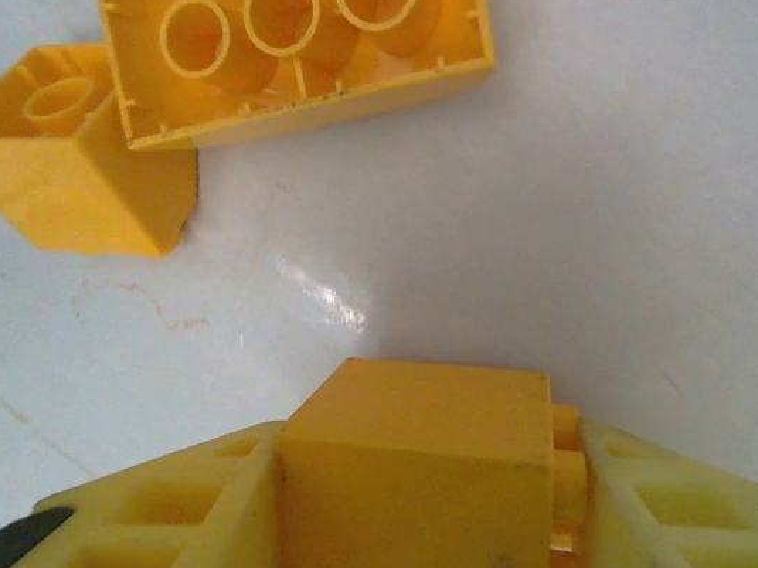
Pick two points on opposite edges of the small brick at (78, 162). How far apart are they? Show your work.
Physical span ~ 4.6 cm
Edges: (3, 75), (159, 255)
Apparent span = sqrt((159 - 3)**2 + (255 - 75)**2) = 238 px
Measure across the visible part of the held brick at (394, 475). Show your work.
Physical span ~ 4.2 cm
Edges: (281, 475), (587, 475)
Apparent span = 587 - 281 = 306 px
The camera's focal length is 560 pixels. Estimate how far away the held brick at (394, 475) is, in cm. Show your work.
Distance = focal length * physical span / apparent span = 560 * 4.2 / 306 = 7.7 cm
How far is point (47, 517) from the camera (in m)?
0.062
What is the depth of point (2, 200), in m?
0.103
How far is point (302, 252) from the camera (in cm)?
11.4
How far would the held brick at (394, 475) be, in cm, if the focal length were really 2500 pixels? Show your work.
Distance = focal length * physical span / apparent span = 2500 * 4.2 / 306 = 34.3 cm
